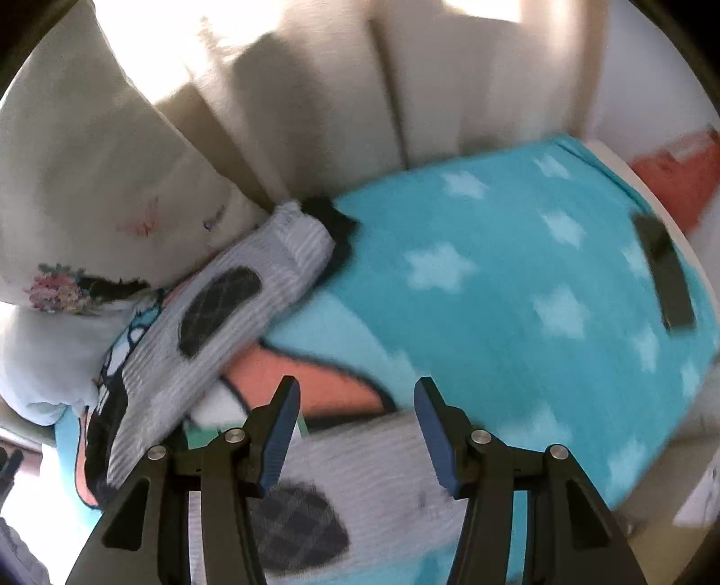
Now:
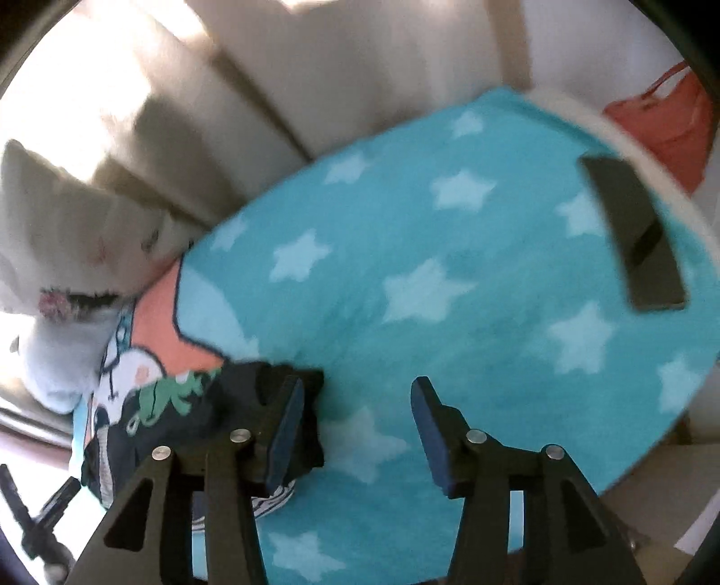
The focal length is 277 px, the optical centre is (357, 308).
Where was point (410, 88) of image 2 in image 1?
[504, 120]
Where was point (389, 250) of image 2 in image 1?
[533, 272]
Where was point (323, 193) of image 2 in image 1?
[449, 203]
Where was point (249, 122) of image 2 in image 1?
[377, 106]
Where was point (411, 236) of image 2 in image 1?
[545, 262]
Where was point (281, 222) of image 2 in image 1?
[408, 224]
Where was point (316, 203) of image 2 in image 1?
[445, 212]
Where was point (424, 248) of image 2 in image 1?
[556, 273]
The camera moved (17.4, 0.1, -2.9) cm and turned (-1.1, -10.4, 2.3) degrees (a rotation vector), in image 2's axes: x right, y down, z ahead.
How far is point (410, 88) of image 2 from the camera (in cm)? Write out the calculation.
Match in image 1: (504, 120)
Lens distortion: too large to triangulate
Depth ≈ 26.2 cm
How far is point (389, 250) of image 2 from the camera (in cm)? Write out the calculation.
Match in image 1: (533, 272)
Lens distortion: too large to triangulate
Depth ≈ 21.4 cm
